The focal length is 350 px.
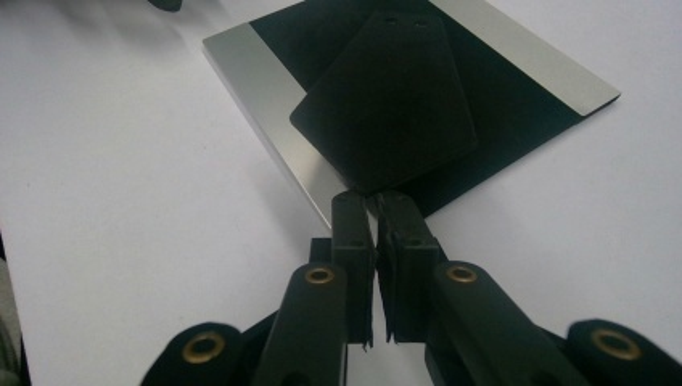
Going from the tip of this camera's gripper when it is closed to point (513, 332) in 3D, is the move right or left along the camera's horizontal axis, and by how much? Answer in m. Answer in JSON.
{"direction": "right", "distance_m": 0.018}

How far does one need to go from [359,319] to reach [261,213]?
85 millimetres

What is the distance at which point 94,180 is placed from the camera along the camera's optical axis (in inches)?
6.27

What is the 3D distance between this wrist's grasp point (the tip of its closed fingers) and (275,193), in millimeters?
56

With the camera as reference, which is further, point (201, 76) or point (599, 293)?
point (201, 76)

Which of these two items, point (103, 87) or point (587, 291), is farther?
point (103, 87)

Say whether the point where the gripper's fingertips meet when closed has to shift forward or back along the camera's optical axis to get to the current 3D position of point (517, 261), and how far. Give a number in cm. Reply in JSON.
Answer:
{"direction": "forward", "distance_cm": 2.3}

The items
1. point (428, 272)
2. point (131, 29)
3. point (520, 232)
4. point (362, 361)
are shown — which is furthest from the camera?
point (131, 29)

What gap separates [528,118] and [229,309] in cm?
16.1

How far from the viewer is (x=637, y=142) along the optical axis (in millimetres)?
163

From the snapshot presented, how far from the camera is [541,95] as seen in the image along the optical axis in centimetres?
17.8

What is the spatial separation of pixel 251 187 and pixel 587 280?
0.140 meters

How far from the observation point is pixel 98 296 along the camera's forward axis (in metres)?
0.133

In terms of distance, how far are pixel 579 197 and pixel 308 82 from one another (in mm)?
139

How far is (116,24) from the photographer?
21.7 centimetres

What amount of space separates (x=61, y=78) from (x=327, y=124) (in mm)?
171

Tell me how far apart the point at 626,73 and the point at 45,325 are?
0.291m

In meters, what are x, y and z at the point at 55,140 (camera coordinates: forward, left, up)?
(0.172, 0.141, 0.026)

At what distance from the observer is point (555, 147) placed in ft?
0.533

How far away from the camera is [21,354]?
0.410 feet

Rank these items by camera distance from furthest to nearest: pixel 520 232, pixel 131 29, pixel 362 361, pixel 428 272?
pixel 131 29, pixel 520 232, pixel 362 361, pixel 428 272

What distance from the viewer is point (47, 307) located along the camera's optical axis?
131 mm

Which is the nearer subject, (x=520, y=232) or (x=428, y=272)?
(x=428, y=272)

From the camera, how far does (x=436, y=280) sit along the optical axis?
0.068 meters

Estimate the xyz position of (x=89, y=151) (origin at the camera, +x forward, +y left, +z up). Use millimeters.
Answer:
(168, 121, 20)

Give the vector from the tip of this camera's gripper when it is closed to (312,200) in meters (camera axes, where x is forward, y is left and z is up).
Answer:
(0.039, 0.021, 0.003)

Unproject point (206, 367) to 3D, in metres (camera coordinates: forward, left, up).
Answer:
(0.051, 0.020, -0.026)
